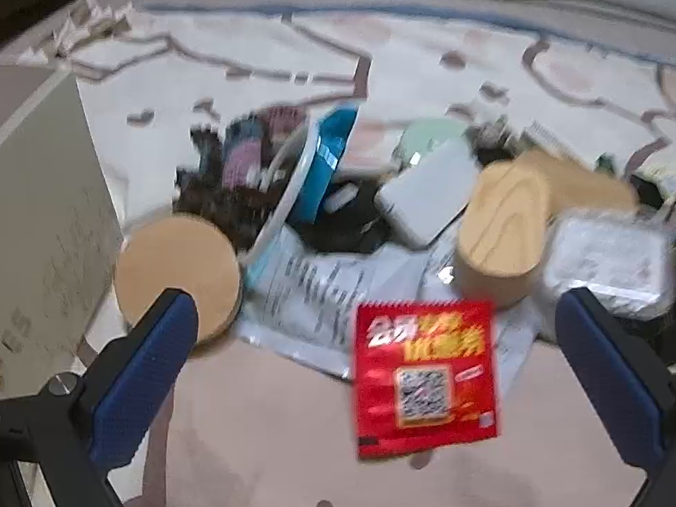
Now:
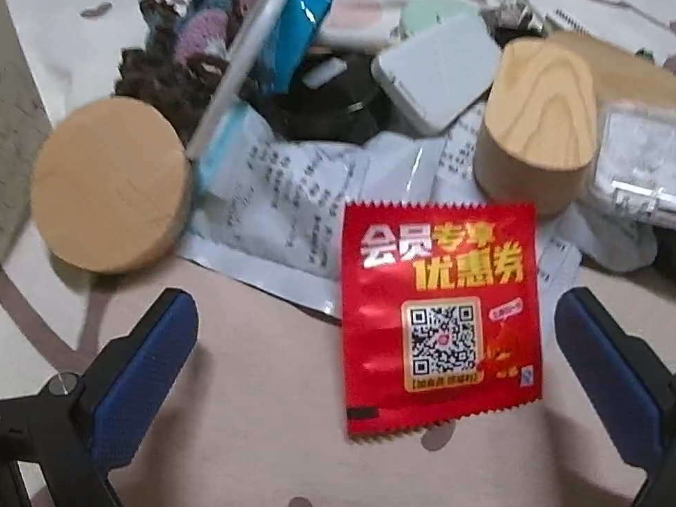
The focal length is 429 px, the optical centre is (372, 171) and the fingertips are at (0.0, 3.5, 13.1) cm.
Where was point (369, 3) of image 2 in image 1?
[374, 124]
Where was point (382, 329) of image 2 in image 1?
[382, 386]
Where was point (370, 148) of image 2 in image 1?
[375, 258]
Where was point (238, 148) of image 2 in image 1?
[278, 260]
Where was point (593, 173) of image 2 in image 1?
[541, 273]
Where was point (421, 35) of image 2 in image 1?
[415, 165]
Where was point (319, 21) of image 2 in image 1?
[337, 164]
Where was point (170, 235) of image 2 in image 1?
[228, 321]
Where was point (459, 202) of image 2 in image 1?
[436, 301]
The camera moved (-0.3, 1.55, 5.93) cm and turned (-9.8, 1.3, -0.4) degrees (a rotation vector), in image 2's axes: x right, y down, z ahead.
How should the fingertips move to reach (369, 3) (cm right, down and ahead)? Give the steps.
Same point in image 1: (374, 124)
Lens distortion: too large to triangulate
Estimated depth ≈ 26.2 cm
Right of the camera ≈ -0.2 cm
Down from the camera ≈ -10.9 cm
From the fingertips = (right, down, depth) - fingertips = (-0.2, -10.9, 26.2) - (0.0, 3.5, 13.1) = (-0.2, -14.4, 13.1) cm
Between the fingers? no
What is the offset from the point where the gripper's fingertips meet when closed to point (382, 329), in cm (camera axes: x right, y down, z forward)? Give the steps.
Same point in image 1: (382, 386)
Lens distortion: too large to triangulate
Estimated depth ≈ 11.1 cm
Right of the camera ≈ 0.3 cm
Down from the camera ≈ 4.3 cm
From the fingertips = (right, down, depth) - fingertips = (0.3, 4.3, 11.1) - (0.0, 3.5, 13.1) = (0.3, 0.8, -2.0) cm
Between the fingers? yes
